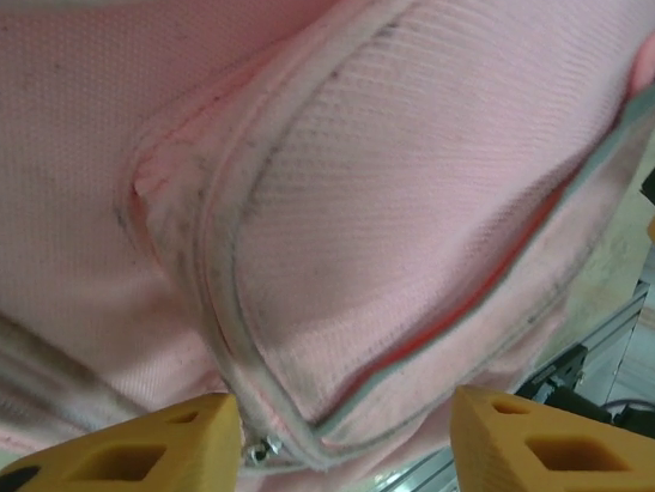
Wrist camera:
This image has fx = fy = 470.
Prompt: Next: point [589, 354] or point [190, 404], which is closer to the camera?
Response: Point [190, 404]

Prompt: Next: point [523, 405] or point [420, 490], which is closer to the camera?
Response: Point [523, 405]

Prompt: Next: point [648, 444] or point [596, 369], which is closer to the camera?
Response: Point [648, 444]

